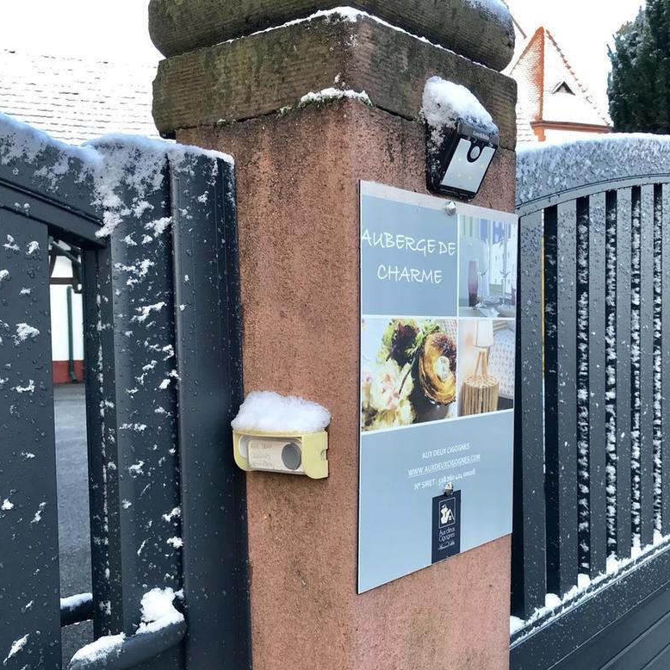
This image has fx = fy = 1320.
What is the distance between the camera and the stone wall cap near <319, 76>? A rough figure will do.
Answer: Roughly 2.1 meters.
